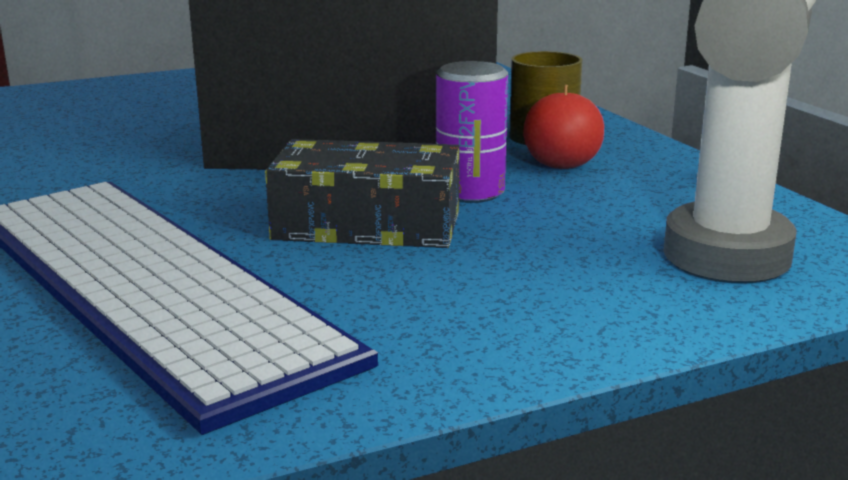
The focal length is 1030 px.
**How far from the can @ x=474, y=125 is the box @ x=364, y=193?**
13.9 centimetres

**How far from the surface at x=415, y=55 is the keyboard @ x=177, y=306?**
39.3 centimetres

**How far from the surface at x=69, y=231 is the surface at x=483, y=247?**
34.9 centimetres

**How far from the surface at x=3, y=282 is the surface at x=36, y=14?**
394.2 centimetres

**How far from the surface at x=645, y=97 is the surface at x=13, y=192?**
324.9 centimetres

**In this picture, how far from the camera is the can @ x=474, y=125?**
93.8 centimetres

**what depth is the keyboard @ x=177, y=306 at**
73.4 centimetres

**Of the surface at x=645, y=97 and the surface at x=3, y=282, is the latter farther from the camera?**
no

